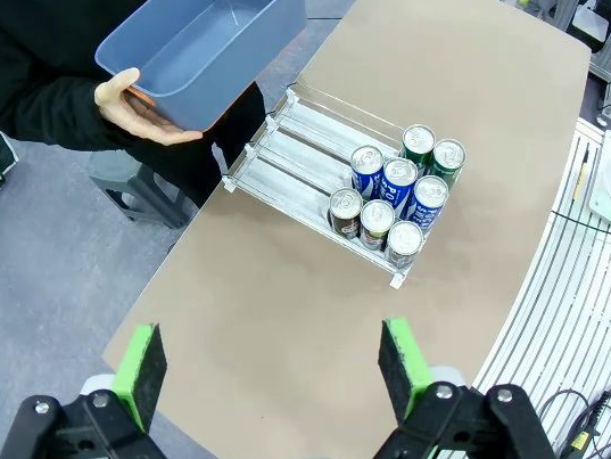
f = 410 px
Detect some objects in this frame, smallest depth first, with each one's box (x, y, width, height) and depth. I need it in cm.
- blue can: [405, 175, 44, 57]; 57.0 cm
- silver can: [386, 221, 37, 49]; 57.1 cm
- green can: [428, 139, 38, 49]; 58.5 cm
- blue can: [379, 158, 39, 61]; 58.8 cm
- silver can: [361, 199, 34, 52]; 59.2 cm
- green can: [401, 124, 34, 53]; 60.5 cm
- blue can: [350, 146, 33, 54]; 60.9 cm
- silver can: [329, 188, 34, 51]; 60.9 cm
- metal rack: [223, 84, 188, 204]; 78.5 cm
- gray plastic stool: [88, 150, 101, 78]; 145.0 cm

